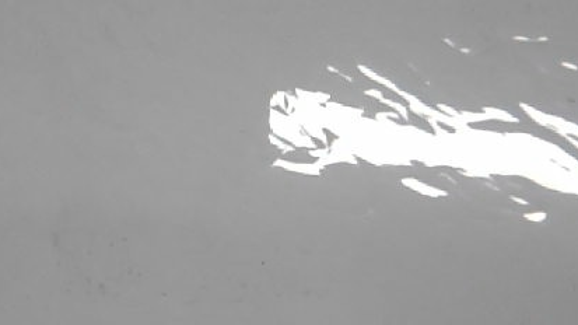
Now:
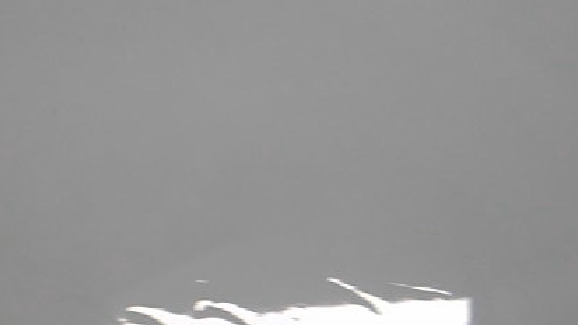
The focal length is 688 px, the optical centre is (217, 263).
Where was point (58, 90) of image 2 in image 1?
out of view
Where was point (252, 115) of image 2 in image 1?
out of view
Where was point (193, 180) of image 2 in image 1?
out of view
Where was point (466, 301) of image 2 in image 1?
out of view
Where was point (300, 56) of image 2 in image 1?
out of view
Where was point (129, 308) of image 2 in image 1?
out of view
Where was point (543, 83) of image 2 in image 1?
out of view
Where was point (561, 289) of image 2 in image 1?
out of view
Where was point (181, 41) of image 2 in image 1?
out of view
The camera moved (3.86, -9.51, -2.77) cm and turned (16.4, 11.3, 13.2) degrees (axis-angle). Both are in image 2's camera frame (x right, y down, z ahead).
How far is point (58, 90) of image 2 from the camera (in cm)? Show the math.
Same point in image 1: out of view, so can't triangulate
Estimated depth ≈ 30.6 cm
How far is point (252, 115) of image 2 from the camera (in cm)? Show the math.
Same point in image 1: out of view, so can't triangulate
Estimated depth ≈ 31.4 cm
